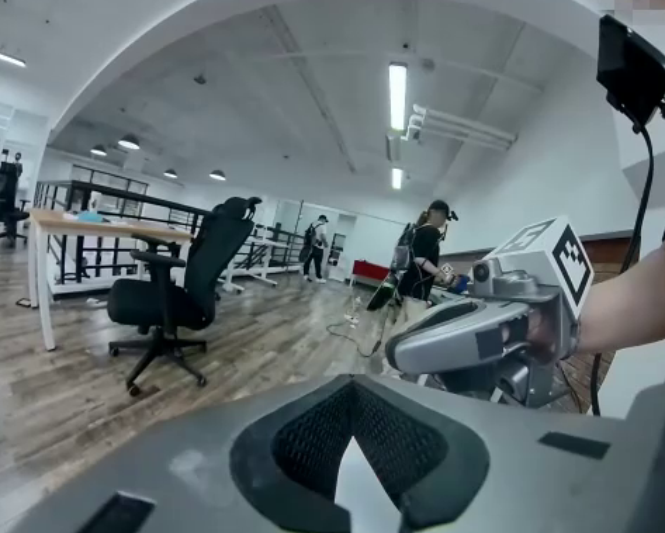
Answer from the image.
What's the depth of the spot at (x=452, y=376) in this frame?
1. 0.14 meters 2. 0.88 meters 3. 0.47 meters 4. 0.25 meters
1
Which is at less depth: the spot at (x=489, y=124) or the spot at (x=210, y=255)?
1. the spot at (x=210, y=255) 2. the spot at (x=489, y=124)
1
Does the camera see the spot at (x=274, y=318) at a greater distance than the spot at (x=297, y=116)?
1. No 2. Yes
1
